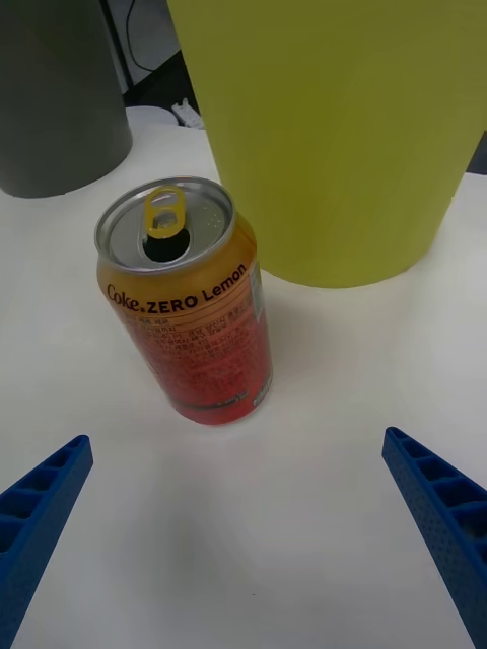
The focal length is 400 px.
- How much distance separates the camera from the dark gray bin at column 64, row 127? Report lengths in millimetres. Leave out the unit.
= 362
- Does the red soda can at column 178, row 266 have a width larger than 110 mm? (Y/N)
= N
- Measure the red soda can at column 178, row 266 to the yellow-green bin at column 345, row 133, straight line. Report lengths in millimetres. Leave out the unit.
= 111
